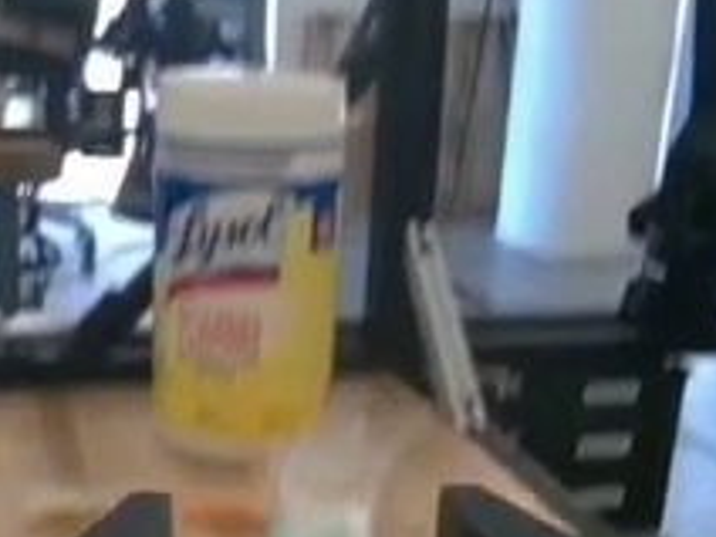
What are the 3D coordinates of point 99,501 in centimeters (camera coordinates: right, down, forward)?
(-13.2, 11.9, 54.1)

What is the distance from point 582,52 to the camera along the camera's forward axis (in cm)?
450.7

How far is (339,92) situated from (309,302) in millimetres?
115

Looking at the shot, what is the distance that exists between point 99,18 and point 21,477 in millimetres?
284

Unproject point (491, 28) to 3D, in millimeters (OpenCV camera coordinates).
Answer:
(596, -1103, 5251)

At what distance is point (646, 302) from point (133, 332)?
1.316ft

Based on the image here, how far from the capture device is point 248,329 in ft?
1.95

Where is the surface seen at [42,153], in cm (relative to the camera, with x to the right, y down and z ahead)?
(-57.3, -20.8, 194.0)

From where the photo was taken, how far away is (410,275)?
0.76 meters

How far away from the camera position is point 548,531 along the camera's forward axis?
0.10 metres

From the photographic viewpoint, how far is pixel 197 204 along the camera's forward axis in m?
0.58

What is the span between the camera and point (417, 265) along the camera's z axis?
0.75 metres

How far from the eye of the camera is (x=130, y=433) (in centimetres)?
64.7

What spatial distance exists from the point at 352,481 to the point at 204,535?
104 millimetres

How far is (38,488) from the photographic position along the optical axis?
22.17 inches

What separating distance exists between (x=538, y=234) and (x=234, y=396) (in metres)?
4.23

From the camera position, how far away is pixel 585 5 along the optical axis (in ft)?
14.61

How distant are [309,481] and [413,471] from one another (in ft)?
0.21
